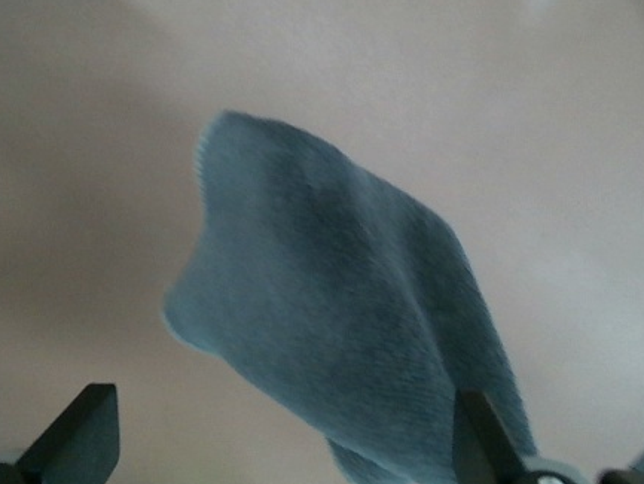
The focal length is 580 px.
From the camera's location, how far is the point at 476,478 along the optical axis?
13.0 centimetres

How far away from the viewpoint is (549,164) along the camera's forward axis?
0.714 m

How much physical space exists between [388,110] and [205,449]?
464 mm

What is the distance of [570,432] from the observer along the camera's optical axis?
108.6 centimetres

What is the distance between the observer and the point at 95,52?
45.0cm

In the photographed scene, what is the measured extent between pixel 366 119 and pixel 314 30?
10.9 cm

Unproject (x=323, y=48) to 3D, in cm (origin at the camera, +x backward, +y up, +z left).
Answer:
(-52.2, 17.9, -0.1)

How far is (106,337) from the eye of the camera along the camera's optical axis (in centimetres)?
58.9

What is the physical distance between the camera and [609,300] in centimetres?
91.8

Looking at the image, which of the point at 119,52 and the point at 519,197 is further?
the point at 519,197

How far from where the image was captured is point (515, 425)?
0.172 metres

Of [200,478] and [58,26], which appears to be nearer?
[58,26]

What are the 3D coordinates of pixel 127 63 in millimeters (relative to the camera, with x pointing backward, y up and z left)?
(-463, 147, 160)

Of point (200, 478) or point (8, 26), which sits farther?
point (200, 478)

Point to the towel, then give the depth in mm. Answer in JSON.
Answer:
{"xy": [332, 286], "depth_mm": 185}

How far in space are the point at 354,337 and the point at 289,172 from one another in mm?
61

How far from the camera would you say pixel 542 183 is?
726 mm

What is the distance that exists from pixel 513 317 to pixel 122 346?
1.767ft
